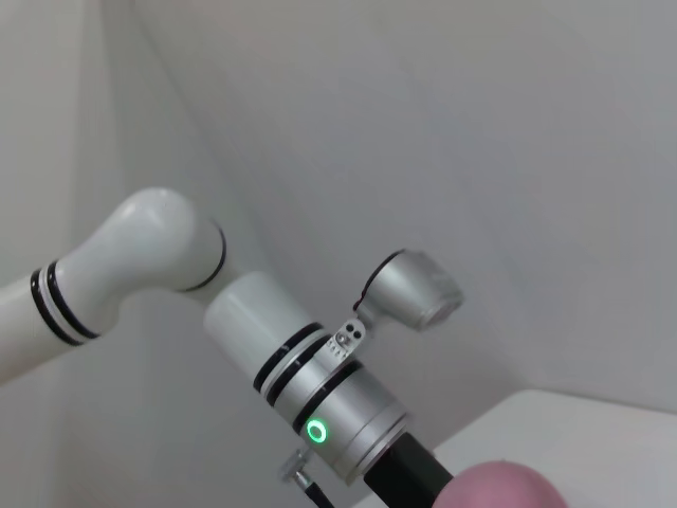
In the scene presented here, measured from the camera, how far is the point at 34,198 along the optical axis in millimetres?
1154

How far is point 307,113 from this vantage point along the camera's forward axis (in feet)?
3.082

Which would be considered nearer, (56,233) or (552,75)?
(552,75)

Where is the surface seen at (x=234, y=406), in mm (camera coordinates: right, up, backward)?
(-234, -318, -1351)

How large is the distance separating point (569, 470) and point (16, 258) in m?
0.978

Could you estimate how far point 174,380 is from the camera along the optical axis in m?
1.314

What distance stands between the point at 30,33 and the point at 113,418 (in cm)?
74.3

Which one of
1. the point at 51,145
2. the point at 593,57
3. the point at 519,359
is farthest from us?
the point at 51,145

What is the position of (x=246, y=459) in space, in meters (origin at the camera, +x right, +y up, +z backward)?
(-0.211, -0.438, -1.380)

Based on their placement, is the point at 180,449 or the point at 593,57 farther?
the point at 180,449

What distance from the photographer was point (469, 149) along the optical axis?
696 millimetres

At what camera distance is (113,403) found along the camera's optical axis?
1.302m

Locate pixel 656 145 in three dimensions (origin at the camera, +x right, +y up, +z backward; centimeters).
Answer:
(24.3, 8.6, -50.5)

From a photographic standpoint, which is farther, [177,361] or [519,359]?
[177,361]

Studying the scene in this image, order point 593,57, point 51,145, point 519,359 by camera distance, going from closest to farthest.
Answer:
point 593,57
point 519,359
point 51,145

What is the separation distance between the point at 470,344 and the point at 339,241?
28.6 cm

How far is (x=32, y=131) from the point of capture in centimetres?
114.0

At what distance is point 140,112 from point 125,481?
74.7cm

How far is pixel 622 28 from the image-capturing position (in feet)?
1.601

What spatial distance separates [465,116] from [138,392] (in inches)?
36.86

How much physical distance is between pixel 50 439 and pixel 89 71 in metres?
0.722

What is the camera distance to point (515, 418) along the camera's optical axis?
850 mm

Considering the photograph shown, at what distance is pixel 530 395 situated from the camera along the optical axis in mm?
889
